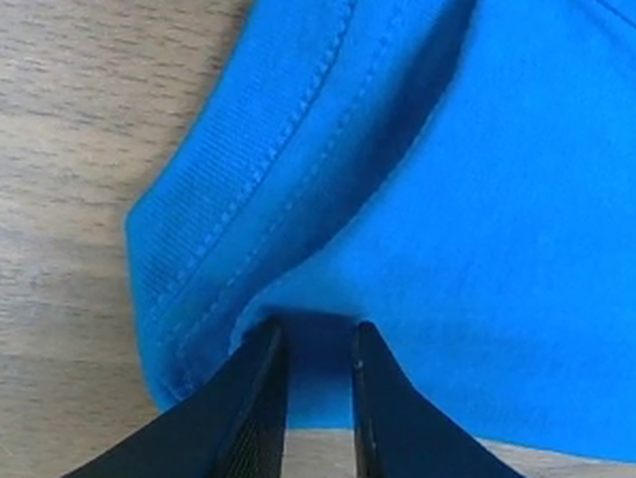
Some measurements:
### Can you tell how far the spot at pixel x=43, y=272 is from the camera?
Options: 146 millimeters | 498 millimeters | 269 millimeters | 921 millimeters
146 millimeters

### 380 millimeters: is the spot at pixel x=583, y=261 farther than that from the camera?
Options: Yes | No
No

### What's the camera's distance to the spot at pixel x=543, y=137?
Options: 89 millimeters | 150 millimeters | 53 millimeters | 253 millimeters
150 millimeters

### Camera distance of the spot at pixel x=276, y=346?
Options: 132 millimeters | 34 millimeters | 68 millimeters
132 millimeters

